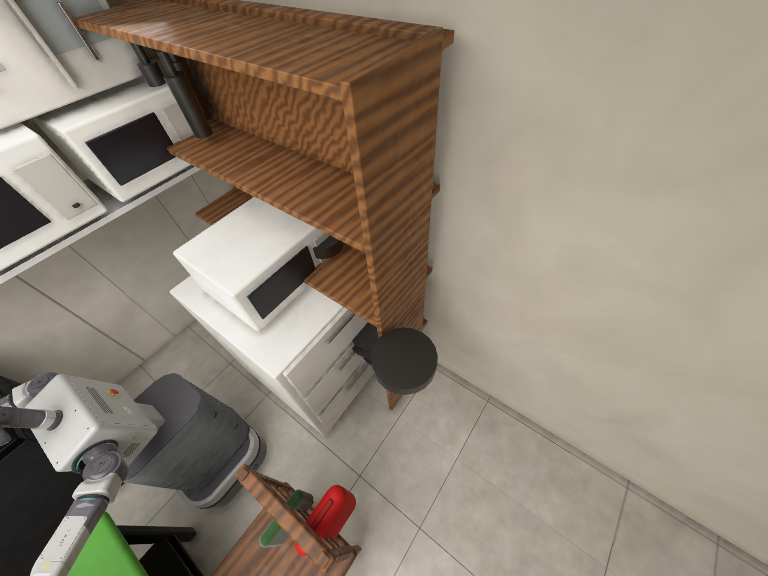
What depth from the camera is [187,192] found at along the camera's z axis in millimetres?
2322

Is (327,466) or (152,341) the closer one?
(327,466)

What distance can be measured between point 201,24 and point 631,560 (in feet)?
10.149

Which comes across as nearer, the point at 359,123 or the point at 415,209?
the point at 359,123

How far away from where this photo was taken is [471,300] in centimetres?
168.4

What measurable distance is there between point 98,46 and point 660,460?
3.167 m

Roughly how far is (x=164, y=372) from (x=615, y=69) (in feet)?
10.407

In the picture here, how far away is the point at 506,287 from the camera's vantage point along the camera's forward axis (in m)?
1.460

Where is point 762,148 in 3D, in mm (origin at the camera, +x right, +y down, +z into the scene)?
(821, -303, 694)

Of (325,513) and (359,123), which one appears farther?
(325,513)

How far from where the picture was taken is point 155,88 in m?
1.412

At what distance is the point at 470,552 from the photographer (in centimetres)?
179.0

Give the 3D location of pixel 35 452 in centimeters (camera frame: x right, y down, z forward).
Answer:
(-170.3, 80.4, 156.3)

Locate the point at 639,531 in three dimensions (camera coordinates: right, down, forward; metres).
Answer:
(1.439, 1.371, 1.801)

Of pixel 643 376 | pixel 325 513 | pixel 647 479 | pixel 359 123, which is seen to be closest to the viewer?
pixel 359 123

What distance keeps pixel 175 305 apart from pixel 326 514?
2191 millimetres

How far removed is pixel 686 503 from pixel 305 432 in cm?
226.0

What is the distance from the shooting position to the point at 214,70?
1.381m

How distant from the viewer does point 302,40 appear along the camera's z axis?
861 millimetres

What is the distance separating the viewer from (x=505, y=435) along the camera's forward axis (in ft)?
7.027

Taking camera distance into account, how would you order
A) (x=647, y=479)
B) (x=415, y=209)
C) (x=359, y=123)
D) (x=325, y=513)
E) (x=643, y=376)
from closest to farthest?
(x=359, y=123), (x=415, y=209), (x=325, y=513), (x=643, y=376), (x=647, y=479)

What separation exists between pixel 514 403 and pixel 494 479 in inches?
19.20

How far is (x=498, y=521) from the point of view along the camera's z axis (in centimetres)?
186.6
